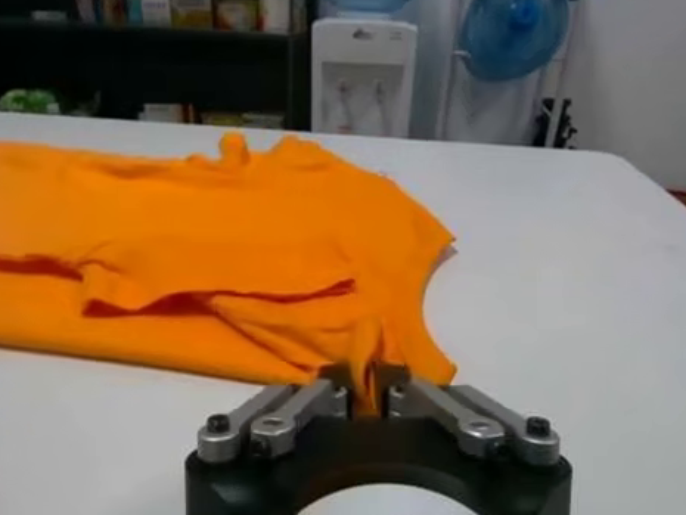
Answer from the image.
### camera to point (x=213, y=39) distance pls
(Unit: m) Just the number.
1.74

### camera to point (x=605, y=62) distance pls
(Unit: m) Just the number.
1.66

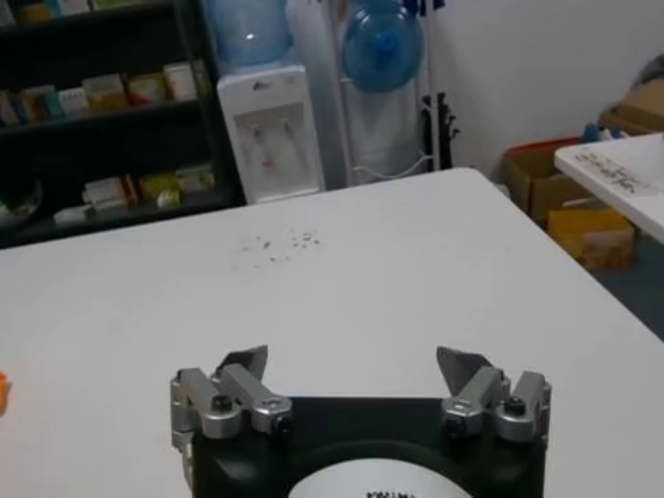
### camera to point (x=66, y=302) distance pls
(Unit: m) Just the number.
0.56

### camera to point (x=387, y=394) distance pls
(Unit: m) Just the number.
0.35

